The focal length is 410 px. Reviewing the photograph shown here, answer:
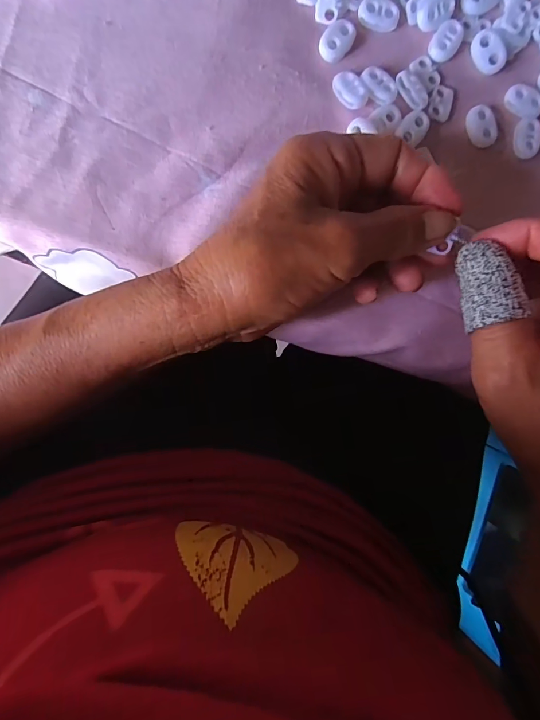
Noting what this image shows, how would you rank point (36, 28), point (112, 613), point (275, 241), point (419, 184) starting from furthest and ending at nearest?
point (36, 28), point (419, 184), point (275, 241), point (112, 613)

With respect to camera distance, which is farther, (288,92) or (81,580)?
(288,92)

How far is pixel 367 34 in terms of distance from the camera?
0.222 metres

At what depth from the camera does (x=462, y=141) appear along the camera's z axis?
0.765ft

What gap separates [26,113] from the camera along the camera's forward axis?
0.210 meters

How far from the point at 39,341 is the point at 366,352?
0.554 ft

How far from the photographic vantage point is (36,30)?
8.23 inches

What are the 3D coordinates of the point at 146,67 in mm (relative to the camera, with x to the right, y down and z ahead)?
(-65, -153, 214)

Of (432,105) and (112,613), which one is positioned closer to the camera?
(112,613)

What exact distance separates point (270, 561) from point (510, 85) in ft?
0.926

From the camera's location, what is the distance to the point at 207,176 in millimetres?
220

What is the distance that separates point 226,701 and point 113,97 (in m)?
0.261

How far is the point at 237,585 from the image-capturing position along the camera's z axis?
13.7 centimetres

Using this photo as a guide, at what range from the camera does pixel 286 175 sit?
16.5 centimetres

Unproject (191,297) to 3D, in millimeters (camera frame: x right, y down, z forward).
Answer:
(-31, -25, 161)

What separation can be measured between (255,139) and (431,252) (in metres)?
0.111

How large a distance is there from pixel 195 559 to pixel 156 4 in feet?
0.877

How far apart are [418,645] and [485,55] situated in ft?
1.002

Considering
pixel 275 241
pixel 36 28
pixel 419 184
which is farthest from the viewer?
pixel 36 28

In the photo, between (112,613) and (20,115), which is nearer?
(112,613)

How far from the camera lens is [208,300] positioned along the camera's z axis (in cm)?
16.0

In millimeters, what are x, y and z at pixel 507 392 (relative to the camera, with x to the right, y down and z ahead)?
(100, 14, 172)

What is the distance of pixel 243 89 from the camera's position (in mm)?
218
